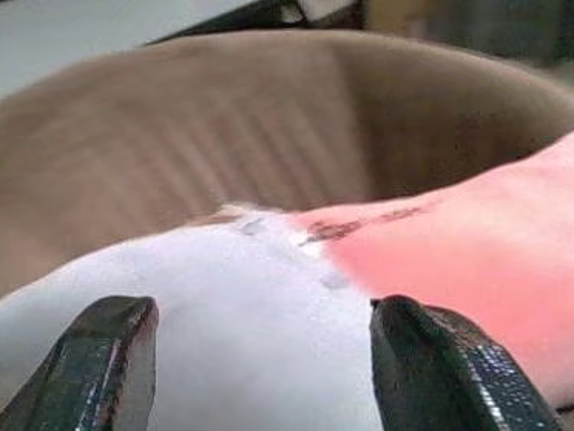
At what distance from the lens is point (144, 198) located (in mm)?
531

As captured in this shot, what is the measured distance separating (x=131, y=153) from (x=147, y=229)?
0.238 ft

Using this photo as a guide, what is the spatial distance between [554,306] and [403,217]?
0.142 meters

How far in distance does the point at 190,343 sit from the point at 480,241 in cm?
34.6

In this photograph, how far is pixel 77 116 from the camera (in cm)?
53.0

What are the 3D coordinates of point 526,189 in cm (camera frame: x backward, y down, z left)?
(-60.7, -2.3, -21.7)

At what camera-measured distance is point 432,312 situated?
90 millimetres

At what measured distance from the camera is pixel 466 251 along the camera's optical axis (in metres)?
0.554

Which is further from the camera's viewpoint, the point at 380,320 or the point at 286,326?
the point at 286,326

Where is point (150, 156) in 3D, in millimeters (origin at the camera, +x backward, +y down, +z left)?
(-555, -52, 122)

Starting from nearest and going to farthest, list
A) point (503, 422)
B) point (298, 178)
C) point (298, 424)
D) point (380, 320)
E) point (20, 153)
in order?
point (503, 422), point (380, 320), point (298, 424), point (20, 153), point (298, 178)

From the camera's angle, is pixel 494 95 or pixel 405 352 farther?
pixel 494 95

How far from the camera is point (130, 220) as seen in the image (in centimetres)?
51.1

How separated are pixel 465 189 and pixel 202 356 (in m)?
0.400

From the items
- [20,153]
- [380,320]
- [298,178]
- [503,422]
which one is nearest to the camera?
[503,422]

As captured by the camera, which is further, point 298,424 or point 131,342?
point 298,424

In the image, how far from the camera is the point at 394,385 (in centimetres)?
9.3

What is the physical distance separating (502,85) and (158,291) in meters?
0.556

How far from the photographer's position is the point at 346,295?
13.56 inches

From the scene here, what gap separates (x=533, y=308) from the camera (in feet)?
1.739

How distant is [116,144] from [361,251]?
0.231 meters

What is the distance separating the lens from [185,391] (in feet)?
0.897

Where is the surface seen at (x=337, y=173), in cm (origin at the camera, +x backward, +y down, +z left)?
(-69.6, -4.4, -5.2)
